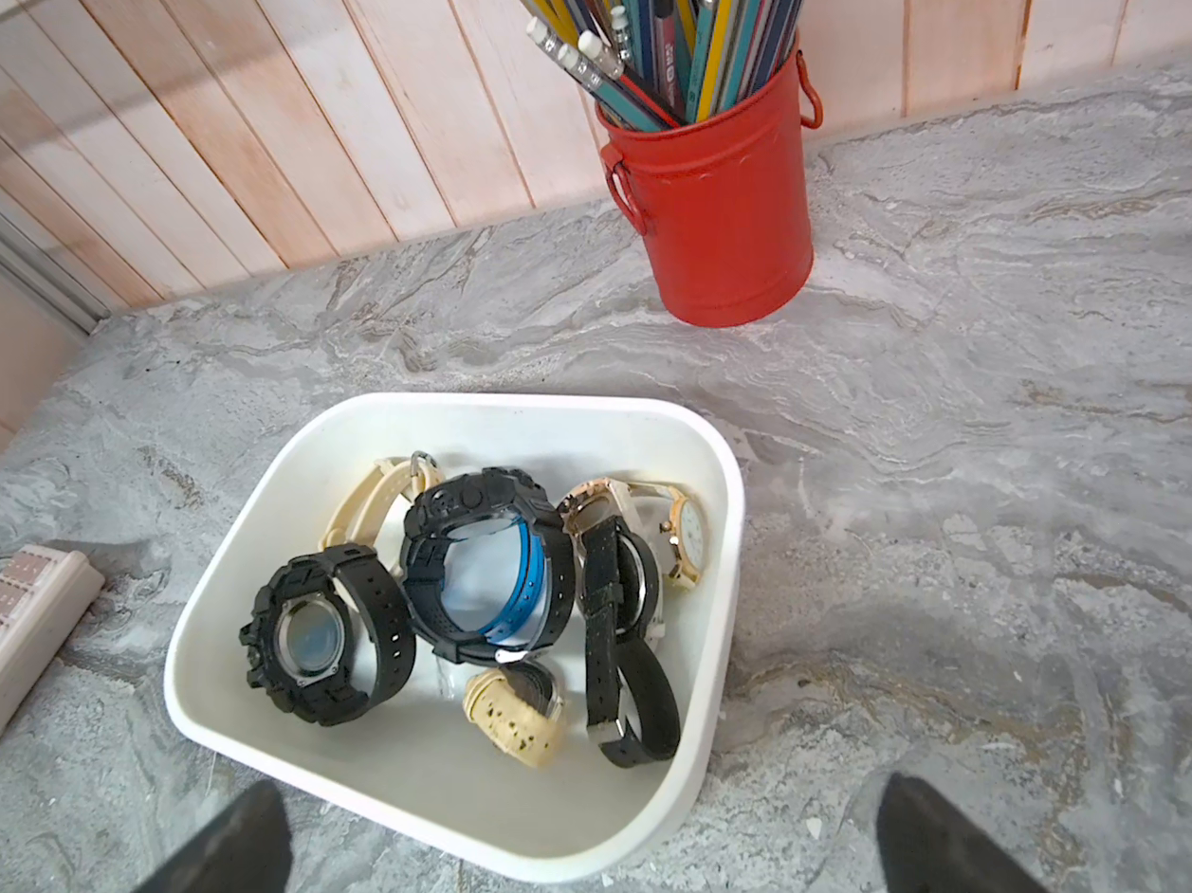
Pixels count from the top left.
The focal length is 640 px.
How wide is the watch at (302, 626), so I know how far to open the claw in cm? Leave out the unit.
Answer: 7.7
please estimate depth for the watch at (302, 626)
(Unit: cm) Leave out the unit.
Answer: 29.2
